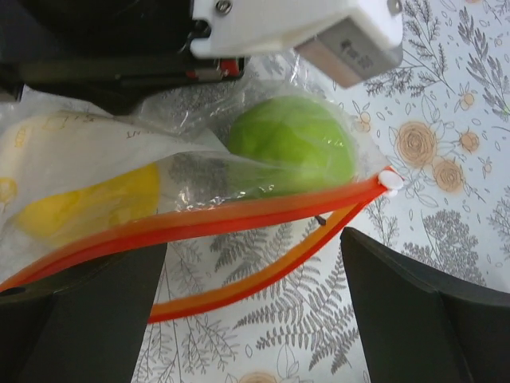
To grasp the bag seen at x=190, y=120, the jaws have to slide left.
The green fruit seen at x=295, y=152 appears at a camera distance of 16cm.
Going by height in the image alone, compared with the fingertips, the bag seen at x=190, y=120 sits higher.
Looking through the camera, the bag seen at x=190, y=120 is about 22cm away.
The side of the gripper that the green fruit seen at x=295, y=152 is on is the right.
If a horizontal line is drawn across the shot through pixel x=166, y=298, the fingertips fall above it.
